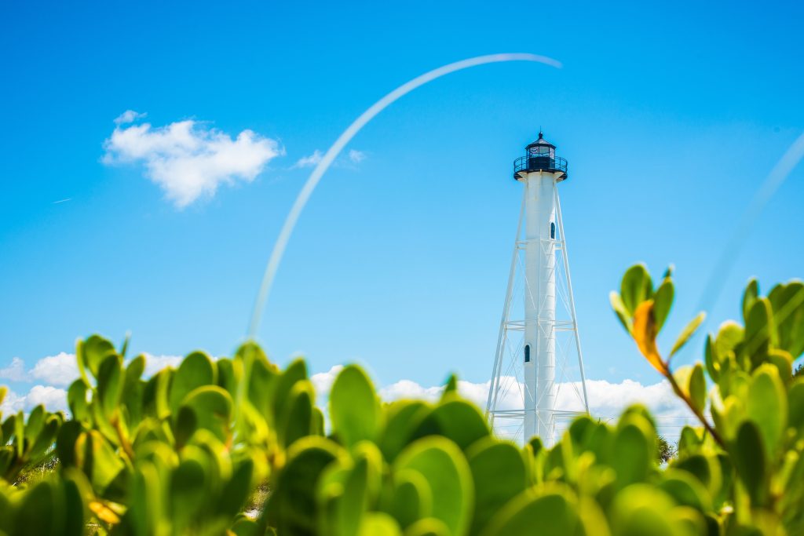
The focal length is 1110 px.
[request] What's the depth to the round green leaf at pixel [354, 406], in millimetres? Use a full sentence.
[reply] The camera sees the round green leaf at pixel [354, 406] at a depth of 798 millimetres.
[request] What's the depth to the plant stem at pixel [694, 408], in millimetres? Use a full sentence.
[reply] The camera sees the plant stem at pixel [694, 408] at a depth of 964 millimetres.
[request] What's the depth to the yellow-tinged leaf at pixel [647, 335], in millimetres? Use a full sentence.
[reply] The camera sees the yellow-tinged leaf at pixel [647, 335] at a depth of 984 millimetres.
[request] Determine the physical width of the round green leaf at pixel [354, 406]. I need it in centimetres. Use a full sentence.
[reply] The width across the round green leaf at pixel [354, 406] works out to 3.5 centimetres.
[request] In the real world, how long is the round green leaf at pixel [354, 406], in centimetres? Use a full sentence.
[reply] A ruler laid along the round green leaf at pixel [354, 406] would read about 5.5 centimetres.
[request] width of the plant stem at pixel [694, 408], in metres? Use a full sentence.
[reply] The span of the plant stem at pixel [694, 408] from edge to edge is 0.005 metres.
